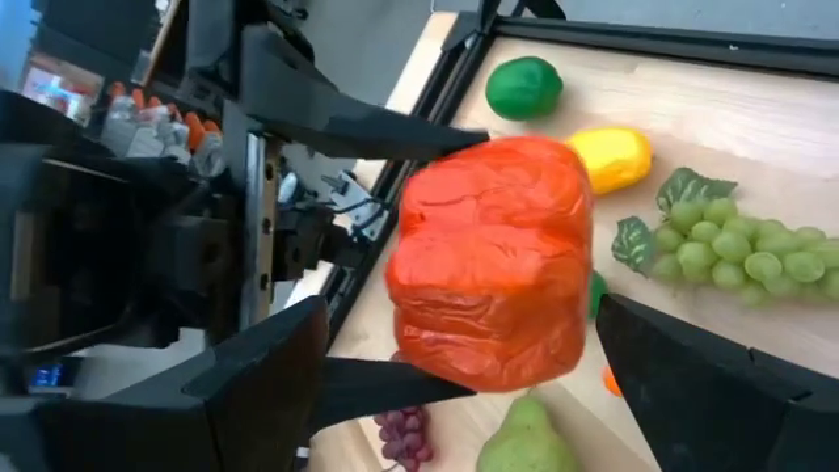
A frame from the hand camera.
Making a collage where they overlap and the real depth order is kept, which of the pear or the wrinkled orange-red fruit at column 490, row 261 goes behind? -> The pear.
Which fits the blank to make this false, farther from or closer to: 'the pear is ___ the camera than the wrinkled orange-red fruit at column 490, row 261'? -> Closer to.
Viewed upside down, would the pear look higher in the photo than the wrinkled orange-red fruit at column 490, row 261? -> Yes.
